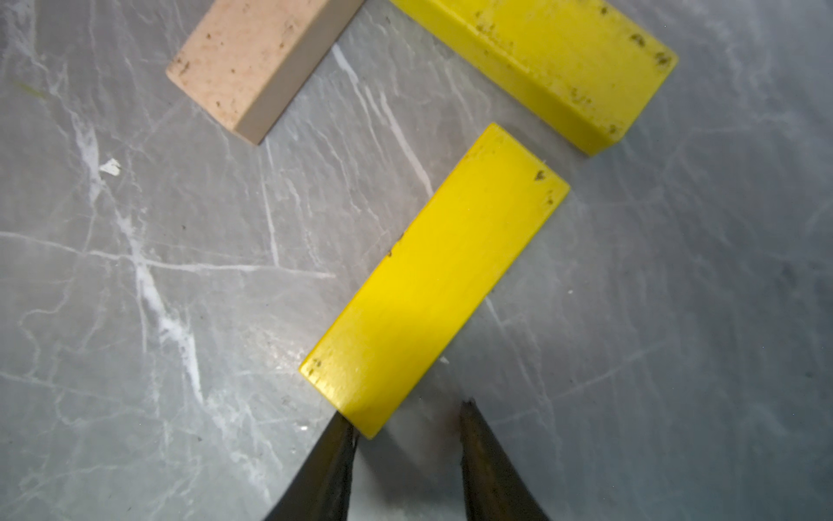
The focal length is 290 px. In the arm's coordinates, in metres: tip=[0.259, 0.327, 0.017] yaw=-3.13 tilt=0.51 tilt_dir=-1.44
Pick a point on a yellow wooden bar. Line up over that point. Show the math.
Yellow wooden bar: at (501, 192)
Going straight down, the gripper lands at: (410, 412)
Gap right in the image ≈ 0.028 m
Gap up in the image ≈ 0.068 m
Image right, in the arm's axes = (cos(yaw), sin(yaw)) = (cos(-3.13), sin(-3.13)) = (-1.000, -0.012)
Image up, in the arm's axes = (-sin(yaw), cos(yaw)) = (0.012, -1.000)
Move = gap right × image right + gap up × image up = 0.028 × (-1.000, -0.012) + 0.068 × (0.012, -1.000) = (-0.027, -0.068) m
New position = tip + move = (0.259, 0.327) + (-0.027, -0.068) = (0.232, 0.259) m
Length of the move = √((-0.027)² + (-0.068)²) = 0.073 m
Lined up before moving (within 0.02 m)? 0.073 ≥ 0.02, so no
